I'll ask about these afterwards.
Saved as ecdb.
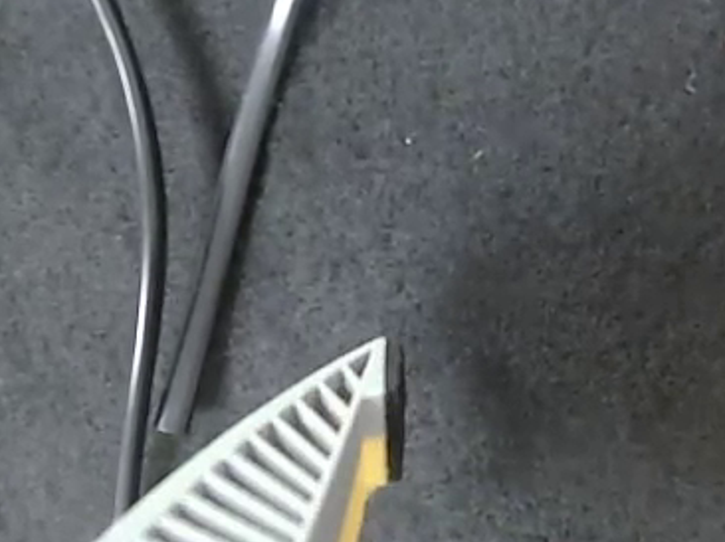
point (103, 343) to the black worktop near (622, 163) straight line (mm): 96
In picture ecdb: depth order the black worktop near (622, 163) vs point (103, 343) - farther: point (103, 343)
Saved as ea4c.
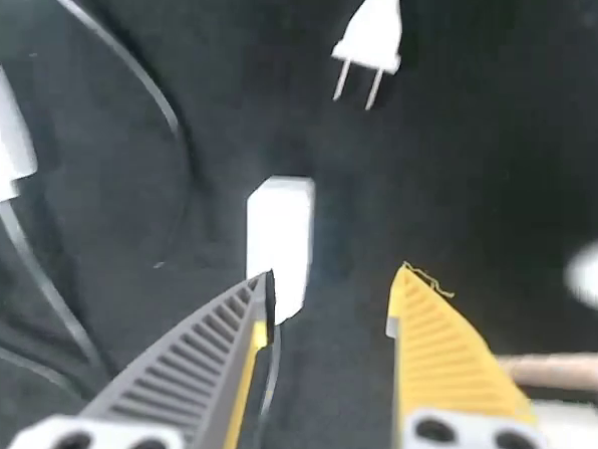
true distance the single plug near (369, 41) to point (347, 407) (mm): 168
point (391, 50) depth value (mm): 179
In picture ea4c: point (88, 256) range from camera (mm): 227
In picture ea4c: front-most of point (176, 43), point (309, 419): point (176, 43)
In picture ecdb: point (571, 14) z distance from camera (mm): 135
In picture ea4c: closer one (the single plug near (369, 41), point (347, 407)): single plug near (369, 41)
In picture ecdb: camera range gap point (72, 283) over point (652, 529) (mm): 31
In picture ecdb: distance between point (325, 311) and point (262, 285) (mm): 12
